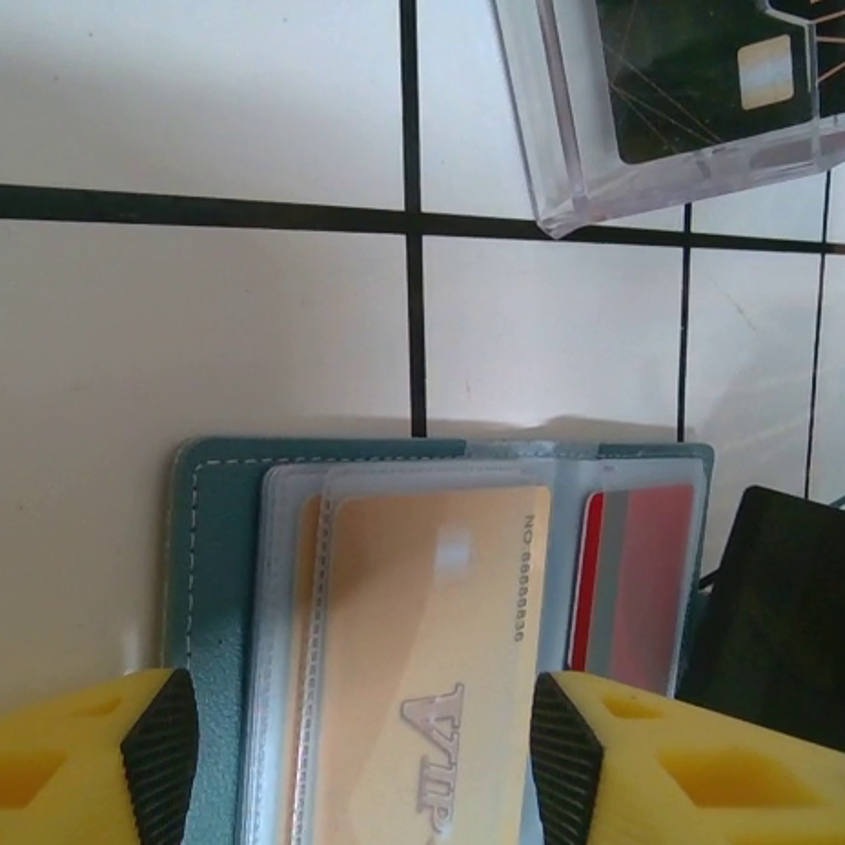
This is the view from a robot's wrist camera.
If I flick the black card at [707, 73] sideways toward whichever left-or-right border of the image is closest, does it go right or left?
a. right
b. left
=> a
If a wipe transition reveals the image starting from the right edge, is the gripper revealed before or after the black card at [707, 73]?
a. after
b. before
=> a
